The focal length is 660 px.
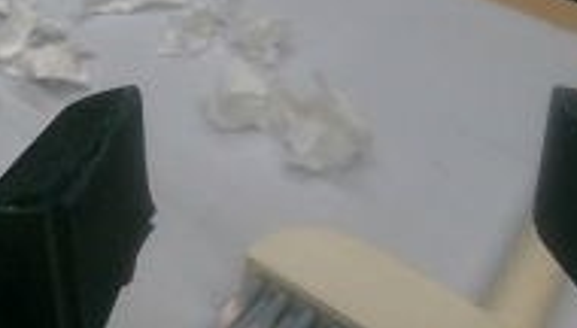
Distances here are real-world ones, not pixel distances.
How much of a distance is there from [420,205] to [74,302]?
21.6 centimetres

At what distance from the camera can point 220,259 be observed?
0.781 feet

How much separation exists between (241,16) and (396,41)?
8.9 cm

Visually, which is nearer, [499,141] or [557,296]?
[557,296]

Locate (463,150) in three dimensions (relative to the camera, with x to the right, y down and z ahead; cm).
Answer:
(8.1, -0.7, 30.7)

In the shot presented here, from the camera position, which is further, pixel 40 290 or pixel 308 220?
pixel 308 220

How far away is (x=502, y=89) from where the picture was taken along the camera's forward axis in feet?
1.150

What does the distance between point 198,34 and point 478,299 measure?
0.632 ft

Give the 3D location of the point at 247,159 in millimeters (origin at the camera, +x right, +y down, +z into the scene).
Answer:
(-17, -2, 279)

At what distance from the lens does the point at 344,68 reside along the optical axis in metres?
0.342

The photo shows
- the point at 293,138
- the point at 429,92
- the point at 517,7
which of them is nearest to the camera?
the point at 293,138

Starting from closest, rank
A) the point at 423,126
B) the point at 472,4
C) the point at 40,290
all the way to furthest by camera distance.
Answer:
the point at 40,290
the point at 423,126
the point at 472,4

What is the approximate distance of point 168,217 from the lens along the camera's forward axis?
0.248 metres

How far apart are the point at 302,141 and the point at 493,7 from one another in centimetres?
20.4

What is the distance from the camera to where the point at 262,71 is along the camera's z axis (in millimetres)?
329

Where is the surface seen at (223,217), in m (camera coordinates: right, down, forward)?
(-0.025, 0.020, 0.253)

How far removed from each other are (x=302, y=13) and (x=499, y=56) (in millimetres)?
117

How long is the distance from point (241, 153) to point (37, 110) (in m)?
0.089

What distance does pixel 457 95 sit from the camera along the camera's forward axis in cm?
34.0

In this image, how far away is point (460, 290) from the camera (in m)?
0.245

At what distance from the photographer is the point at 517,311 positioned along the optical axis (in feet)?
0.792

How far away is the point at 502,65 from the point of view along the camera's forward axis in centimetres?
37.0
